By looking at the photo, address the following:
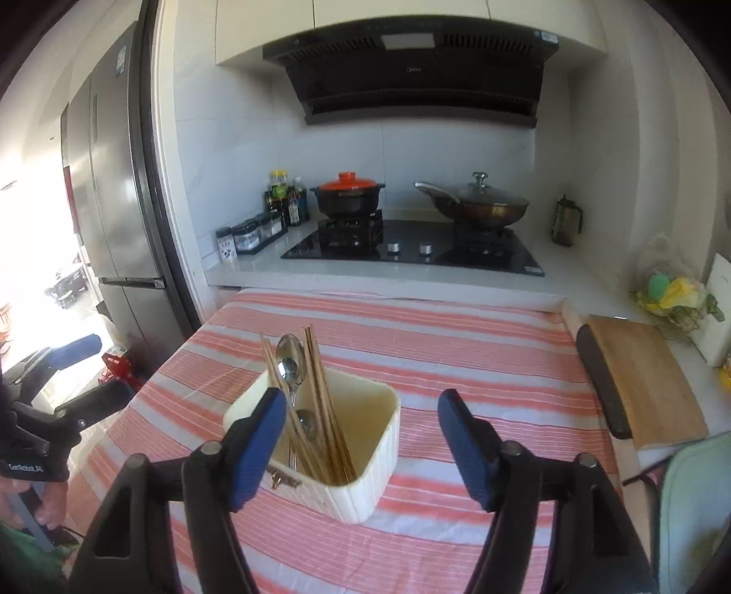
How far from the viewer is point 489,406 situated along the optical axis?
382 millimetres

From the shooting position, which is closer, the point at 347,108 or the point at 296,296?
the point at 296,296

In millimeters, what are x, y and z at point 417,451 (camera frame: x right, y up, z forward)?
(76, -180, 339)

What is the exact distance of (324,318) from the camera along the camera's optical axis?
0.620 metres

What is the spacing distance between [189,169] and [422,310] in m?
0.787

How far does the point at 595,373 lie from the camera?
359 millimetres

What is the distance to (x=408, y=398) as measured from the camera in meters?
0.419

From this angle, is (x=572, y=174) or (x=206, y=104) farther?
(x=572, y=174)

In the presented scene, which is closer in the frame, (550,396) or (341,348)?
(550,396)

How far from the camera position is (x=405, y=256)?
0.747 metres

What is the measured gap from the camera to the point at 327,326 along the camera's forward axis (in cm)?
59.6

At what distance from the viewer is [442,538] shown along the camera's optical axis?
0.233 m

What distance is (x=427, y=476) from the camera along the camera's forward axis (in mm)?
304

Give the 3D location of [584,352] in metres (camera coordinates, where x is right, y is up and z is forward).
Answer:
(0.432, -0.071, 0.413)

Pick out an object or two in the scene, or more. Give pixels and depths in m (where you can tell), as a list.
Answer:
- spoons [292,361]: 0.314 m
- wooden cutting board [649,388]

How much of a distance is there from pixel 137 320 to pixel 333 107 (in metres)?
1.283

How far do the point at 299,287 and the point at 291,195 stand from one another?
57.0cm

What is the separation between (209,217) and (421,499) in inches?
36.70
